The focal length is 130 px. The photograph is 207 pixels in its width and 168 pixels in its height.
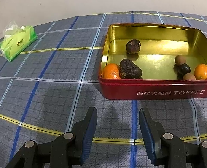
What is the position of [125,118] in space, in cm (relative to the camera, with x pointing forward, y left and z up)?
(20.0, -3.4, -5.3)

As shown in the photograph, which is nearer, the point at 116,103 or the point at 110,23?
the point at 116,103

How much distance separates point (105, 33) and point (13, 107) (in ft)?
1.004

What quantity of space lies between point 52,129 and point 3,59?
1.197 feet

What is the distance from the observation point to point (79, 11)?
1.895 feet

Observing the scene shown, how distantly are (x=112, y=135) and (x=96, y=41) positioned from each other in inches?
9.72

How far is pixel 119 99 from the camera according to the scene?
0.222m

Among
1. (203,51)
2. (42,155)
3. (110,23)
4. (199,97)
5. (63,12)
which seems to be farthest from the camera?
(63,12)

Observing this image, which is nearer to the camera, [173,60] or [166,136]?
[166,136]

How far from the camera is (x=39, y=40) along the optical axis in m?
0.402

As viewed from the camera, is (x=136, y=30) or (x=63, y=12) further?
(x=63, y=12)

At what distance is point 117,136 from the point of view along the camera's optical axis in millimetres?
185

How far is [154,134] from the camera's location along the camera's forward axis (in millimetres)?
76

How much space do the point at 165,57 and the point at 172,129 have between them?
0.165 metres

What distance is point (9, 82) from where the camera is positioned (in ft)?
0.972

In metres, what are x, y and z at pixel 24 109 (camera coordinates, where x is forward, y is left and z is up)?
(0.235, 0.164, -0.055)

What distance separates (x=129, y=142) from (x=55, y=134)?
11.7 centimetres

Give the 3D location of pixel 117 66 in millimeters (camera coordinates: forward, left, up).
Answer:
(221, -23, 30)

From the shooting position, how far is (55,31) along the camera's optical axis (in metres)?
0.420

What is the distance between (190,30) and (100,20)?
29.4 cm

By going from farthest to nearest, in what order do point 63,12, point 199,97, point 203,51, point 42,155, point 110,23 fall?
point 63,12
point 110,23
point 203,51
point 199,97
point 42,155

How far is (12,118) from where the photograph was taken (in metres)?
0.225

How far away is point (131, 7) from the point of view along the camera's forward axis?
1.783 feet
